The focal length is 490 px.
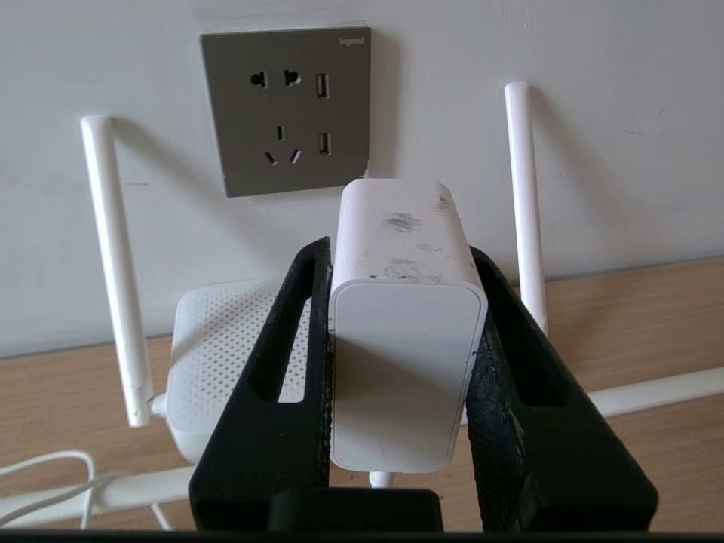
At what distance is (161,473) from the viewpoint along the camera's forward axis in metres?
0.241

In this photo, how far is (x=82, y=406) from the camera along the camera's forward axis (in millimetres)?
295

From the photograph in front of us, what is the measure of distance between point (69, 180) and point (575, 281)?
372mm

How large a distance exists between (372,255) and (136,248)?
0.254 m

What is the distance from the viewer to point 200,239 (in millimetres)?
311

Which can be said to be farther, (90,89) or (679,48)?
(679,48)

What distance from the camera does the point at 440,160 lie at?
1.077 ft

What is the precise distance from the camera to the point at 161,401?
27.1 centimetres

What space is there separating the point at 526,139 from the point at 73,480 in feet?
1.063

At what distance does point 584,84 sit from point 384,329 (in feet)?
1.006

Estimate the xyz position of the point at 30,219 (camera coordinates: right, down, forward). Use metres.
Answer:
(-0.193, -0.030, 0.278)

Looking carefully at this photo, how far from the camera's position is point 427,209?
11.3 centimetres

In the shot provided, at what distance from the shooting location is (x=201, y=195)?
0.968 ft

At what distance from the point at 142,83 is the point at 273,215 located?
10.6 centimetres

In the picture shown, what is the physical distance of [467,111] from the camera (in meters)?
0.315

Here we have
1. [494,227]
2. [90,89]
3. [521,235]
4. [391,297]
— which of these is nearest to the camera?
[391,297]

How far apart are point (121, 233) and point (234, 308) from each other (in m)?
0.096

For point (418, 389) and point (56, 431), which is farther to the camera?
point (56, 431)

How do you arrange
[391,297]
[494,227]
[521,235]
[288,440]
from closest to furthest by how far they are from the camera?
[288,440] → [391,297] → [521,235] → [494,227]

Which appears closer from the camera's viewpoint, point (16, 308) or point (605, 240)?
point (16, 308)

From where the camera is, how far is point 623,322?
36.5 centimetres

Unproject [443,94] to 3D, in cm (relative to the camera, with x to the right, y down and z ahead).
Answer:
(5.0, -10.9, 30.4)

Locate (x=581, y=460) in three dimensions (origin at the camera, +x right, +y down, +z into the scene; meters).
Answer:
(0.030, 0.026, 0.067)
